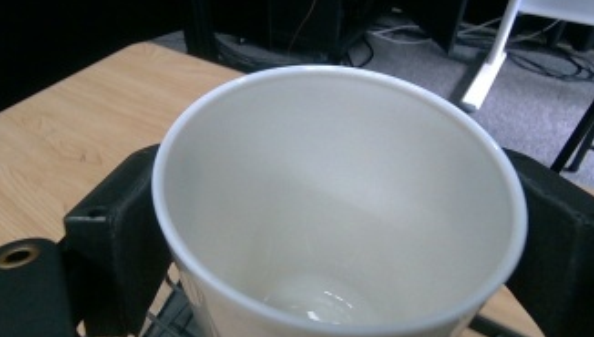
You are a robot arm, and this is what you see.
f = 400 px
At which pixel can you see the white paper cup, and how far away, in mm? Write "absent" for anything that's not in the picture.

<336, 204>, 122 mm

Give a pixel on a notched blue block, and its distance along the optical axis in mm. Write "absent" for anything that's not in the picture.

absent

camera to pixel <294, 163> distance pls
Give it in mm.

111 mm

